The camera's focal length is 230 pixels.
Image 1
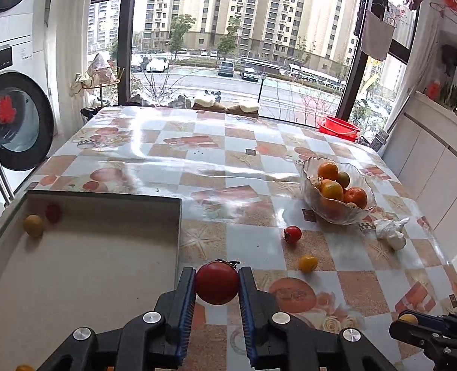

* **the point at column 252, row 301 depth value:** 9 centimeters
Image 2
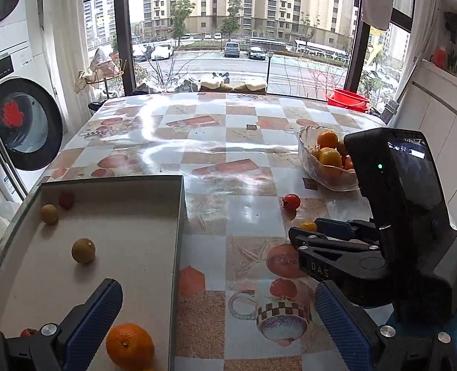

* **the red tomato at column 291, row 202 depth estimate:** 27 centimeters
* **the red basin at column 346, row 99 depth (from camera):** 141 centimeters
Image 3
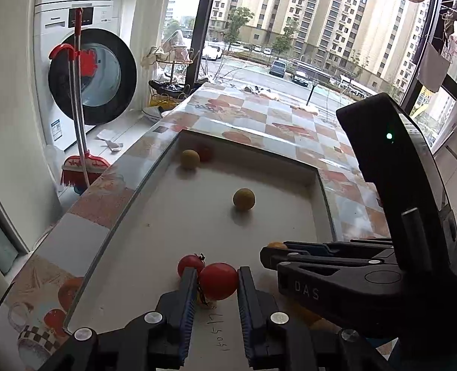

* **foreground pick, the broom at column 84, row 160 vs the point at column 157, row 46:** the broom at column 84, row 160
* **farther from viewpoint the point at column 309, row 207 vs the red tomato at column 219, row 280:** the point at column 309, row 207
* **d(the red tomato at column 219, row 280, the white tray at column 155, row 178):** 18 centimeters
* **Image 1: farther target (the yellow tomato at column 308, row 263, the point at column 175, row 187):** the point at column 175, row 187
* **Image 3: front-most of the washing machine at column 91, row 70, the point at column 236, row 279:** the point at column 236, row 279
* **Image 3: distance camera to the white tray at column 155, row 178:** 26 centimeters
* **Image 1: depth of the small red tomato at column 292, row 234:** 26 centimeters
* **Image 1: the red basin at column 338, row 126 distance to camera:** 149 centimeters
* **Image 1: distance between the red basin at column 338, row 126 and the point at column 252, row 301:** 168 centimeters
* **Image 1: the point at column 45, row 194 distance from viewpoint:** 22 centimeters
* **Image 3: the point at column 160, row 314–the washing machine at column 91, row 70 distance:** 108 centimeters
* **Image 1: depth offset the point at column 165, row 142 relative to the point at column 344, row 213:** 15 centimeters
